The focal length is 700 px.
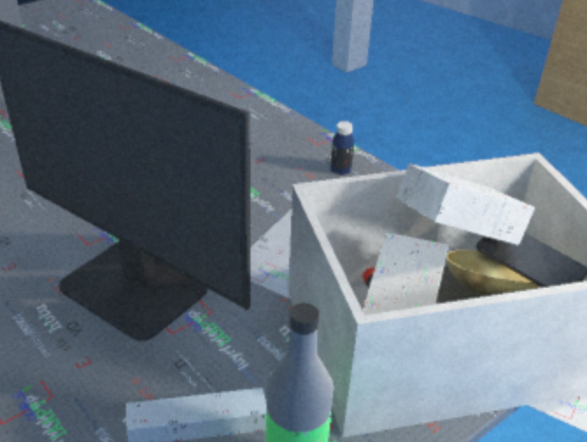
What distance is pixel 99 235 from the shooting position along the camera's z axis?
4.242 ft

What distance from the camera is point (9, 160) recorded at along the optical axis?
1.49 metres

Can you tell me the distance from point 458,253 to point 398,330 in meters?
0.30

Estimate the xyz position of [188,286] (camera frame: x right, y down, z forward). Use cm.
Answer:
(-17.9, 11.3, 117.5)

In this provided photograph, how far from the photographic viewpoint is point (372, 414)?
3.093 feet

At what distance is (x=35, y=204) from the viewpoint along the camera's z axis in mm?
1367

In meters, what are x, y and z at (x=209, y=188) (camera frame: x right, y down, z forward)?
(-0.111, -0.042, 0.916)

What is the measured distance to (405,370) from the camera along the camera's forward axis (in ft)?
2.96

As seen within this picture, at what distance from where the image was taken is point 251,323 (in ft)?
3.69

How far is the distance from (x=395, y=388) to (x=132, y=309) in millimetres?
453

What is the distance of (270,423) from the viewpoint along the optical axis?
0.80m

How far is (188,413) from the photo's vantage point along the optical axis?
930 millimetres

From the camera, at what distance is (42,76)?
1021 mm

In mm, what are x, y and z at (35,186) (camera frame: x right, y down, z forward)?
(-455, -60, 1202)
